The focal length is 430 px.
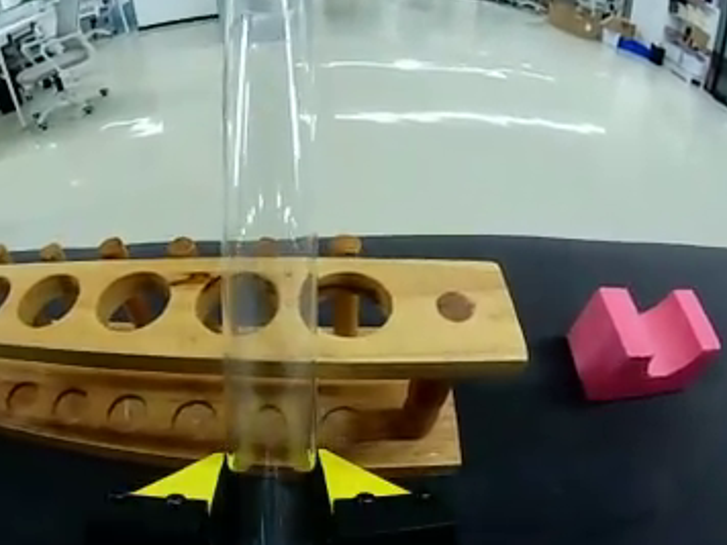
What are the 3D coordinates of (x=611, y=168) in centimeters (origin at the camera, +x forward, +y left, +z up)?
(211.1, -143.0, 59.5)

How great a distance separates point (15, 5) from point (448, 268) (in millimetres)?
4634

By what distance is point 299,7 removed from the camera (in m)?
0.09

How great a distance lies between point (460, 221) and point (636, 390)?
1.48 m

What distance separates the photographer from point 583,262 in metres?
0.26

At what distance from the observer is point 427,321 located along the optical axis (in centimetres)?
10.9

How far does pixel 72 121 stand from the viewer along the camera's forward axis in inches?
86.79

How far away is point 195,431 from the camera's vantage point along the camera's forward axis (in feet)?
0.50

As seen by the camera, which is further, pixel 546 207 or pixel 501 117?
pixel 501 117

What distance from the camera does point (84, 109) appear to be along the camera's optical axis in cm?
227.5

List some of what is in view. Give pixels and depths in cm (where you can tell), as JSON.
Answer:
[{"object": "pink block", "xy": [642, 339], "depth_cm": 17.0}, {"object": "wooden tube rack", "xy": [201, 307], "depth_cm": 10.8}, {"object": "clear glass test tube", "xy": [272, 235]}]

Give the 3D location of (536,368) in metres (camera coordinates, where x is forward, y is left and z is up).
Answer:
(0.199, -0.087, -0.045)

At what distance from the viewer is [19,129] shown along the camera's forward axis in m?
2.20

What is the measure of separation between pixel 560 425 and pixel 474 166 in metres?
1.89

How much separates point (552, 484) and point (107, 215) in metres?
1.80

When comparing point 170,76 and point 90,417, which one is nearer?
point 90,417

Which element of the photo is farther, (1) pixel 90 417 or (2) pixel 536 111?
(2) pixel 536 111

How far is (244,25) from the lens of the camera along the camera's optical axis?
89mm
